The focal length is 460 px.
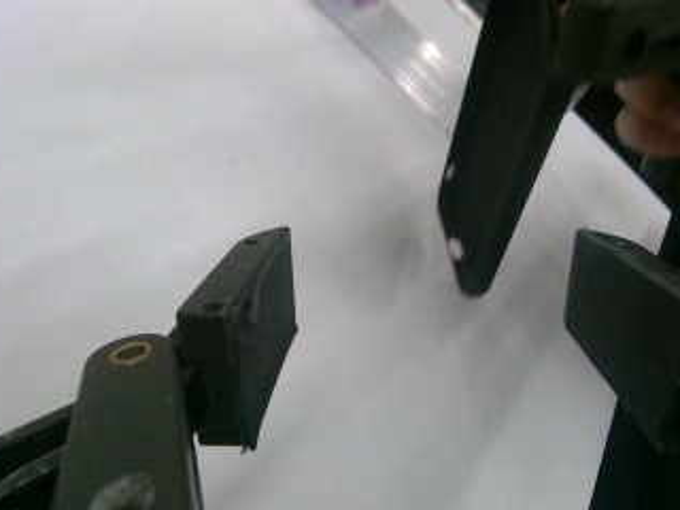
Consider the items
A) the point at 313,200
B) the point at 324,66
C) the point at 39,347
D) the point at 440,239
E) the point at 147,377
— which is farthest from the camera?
the point at 324,66

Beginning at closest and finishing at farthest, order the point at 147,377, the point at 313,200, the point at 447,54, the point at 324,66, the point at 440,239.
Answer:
the point at 147,377, the point at 313,200, the point at 440,239, the point at 324,66, the point at 447,54

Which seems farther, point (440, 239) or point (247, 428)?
point (440, 239)

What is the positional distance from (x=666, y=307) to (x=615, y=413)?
0.244 m

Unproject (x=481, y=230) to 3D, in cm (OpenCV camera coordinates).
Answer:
(6.4, -1.1, 20.4)

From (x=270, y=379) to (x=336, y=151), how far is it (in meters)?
0.203

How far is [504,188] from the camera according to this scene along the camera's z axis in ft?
0.593

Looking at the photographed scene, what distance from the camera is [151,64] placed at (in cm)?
24.5

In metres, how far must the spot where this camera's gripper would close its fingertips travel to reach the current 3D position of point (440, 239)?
0.171

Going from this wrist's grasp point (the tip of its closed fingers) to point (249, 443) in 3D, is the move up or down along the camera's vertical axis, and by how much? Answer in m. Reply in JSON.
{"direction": "down", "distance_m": 0.029}

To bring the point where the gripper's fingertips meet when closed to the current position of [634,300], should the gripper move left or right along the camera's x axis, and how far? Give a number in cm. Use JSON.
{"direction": "right", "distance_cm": 3.3}

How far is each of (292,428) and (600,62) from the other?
162 mm

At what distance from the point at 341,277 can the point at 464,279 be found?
0.196 ft

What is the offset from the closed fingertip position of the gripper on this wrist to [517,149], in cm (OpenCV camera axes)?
(4.7, -4.2, 5.9)

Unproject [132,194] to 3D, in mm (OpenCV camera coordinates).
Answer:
(-86, -25, 202)

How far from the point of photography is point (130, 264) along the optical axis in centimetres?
18.6

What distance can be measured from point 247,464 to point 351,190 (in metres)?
0.152

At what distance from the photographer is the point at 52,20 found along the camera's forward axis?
0.759ft

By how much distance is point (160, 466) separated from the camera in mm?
51

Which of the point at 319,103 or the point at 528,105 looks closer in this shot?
the point at 528,105

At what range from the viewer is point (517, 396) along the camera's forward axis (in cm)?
23.9

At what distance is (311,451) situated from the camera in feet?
0.586

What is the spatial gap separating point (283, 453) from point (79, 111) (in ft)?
0.554

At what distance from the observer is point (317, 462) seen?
177 mm

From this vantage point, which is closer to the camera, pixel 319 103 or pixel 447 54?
pixel 319 103

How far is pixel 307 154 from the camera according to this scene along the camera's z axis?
10.29 inches

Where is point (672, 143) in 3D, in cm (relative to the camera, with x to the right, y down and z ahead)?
(15.2, -5.1, 19.5)
